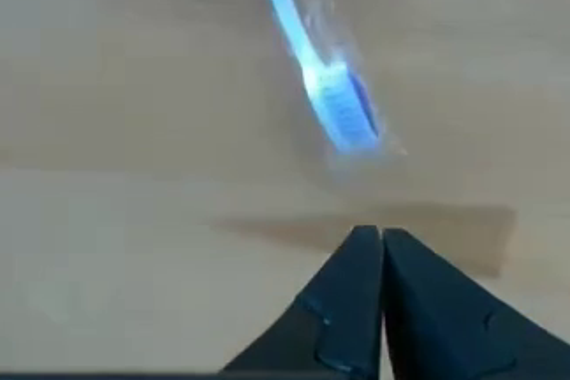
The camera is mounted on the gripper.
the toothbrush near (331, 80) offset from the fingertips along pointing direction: 3.8 in.
